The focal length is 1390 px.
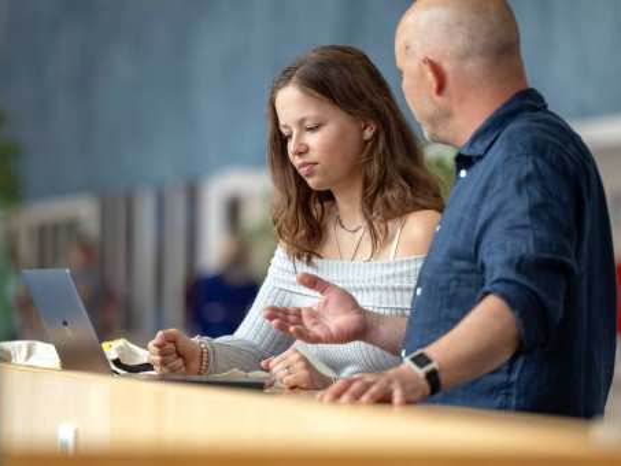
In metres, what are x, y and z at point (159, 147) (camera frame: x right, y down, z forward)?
(-1.43, -0.81, 13.10)

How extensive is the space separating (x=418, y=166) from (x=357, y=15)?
7.64m

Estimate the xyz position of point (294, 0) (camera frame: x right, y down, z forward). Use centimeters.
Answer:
(-14, -191, 1142)

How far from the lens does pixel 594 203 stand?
2.29m

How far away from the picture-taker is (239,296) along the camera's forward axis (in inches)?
399

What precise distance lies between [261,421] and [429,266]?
967 mm

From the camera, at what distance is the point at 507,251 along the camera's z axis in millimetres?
2080

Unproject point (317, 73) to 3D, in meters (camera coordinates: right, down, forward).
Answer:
(0.01, -0.34, 2.92)

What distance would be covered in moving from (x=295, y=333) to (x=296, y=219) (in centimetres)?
81

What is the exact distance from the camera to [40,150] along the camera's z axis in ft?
49.6

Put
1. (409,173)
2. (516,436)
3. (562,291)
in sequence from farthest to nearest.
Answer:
(409,173) → (562,291) → (516,436)

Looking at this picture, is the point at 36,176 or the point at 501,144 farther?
the point at 36,176

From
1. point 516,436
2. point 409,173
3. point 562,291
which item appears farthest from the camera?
point 409,173

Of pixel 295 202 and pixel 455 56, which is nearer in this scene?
pixel 455 56

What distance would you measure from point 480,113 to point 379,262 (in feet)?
1.82

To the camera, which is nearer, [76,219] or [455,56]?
[455,56]

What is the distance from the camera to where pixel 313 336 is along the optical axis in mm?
2221

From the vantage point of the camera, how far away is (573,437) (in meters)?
1.01

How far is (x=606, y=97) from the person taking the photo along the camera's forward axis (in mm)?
8476

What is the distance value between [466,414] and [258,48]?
10527 millimetres

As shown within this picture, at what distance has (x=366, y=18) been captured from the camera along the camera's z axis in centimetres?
1047

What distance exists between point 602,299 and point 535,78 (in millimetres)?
6662

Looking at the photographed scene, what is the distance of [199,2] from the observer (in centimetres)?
1277
